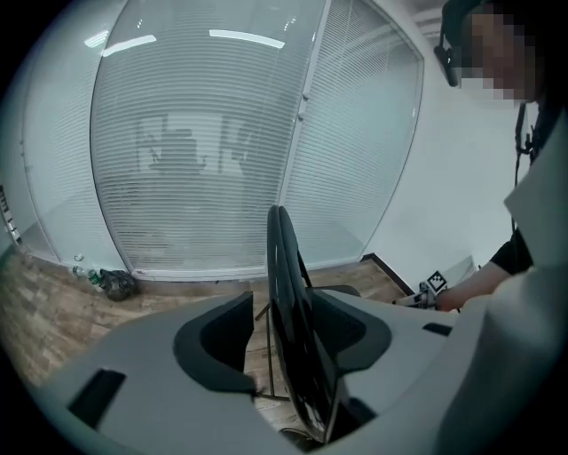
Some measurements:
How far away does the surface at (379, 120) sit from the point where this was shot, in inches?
26.2
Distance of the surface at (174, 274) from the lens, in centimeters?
77.7
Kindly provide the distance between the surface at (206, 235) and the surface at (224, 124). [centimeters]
59.9
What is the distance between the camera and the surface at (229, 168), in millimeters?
599
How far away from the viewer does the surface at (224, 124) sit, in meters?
0.489
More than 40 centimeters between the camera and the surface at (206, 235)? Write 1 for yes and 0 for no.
1
